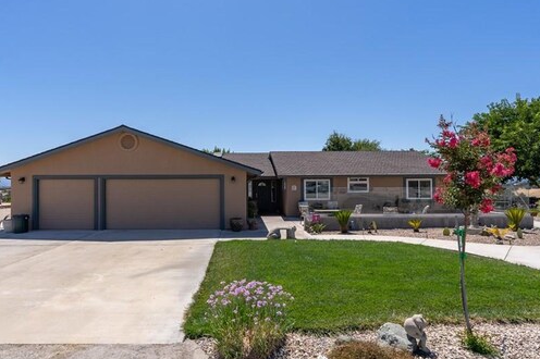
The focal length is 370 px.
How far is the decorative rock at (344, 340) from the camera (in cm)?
433.4
